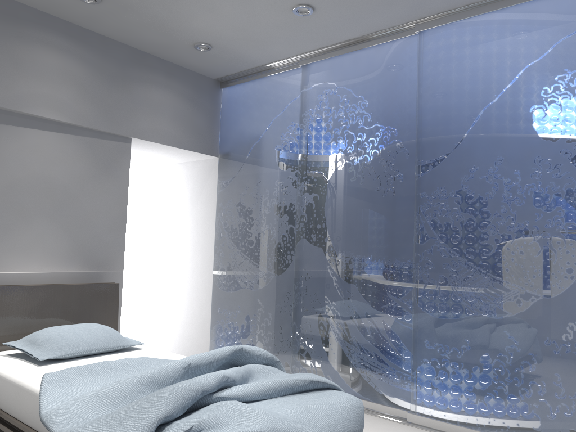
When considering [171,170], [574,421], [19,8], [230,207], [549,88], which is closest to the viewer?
[574,421]

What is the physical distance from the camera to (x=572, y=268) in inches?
109

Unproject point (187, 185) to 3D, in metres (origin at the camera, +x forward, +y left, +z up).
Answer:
(5.15, 1.04, 0.31)

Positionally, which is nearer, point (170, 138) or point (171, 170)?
point (170, 138)

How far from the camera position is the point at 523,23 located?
9.96 ft

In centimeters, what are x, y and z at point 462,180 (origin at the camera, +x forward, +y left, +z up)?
(320, -112, 23)

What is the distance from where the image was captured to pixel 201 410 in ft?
6.12

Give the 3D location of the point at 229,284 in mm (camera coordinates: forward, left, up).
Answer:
(4597, 537, -635)

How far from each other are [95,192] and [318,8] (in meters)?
2.16

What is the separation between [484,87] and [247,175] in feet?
7.16

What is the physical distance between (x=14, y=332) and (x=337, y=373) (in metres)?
2.23

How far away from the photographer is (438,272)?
3259 millimetres

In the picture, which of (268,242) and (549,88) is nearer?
(549,88)

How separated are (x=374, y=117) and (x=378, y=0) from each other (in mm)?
813

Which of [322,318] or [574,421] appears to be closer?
[574,421]

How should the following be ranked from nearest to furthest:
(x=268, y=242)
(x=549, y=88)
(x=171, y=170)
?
(x=549, y=88)
(x=268, y=242)
(x=171, y=170)

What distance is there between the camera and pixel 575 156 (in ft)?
9.17

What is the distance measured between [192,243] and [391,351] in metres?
2.40

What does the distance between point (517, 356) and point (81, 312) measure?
289 cm

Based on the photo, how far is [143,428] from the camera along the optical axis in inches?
63.9

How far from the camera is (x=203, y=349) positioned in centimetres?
480

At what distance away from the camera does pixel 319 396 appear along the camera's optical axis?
7.51 feet

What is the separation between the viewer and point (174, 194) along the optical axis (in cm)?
529
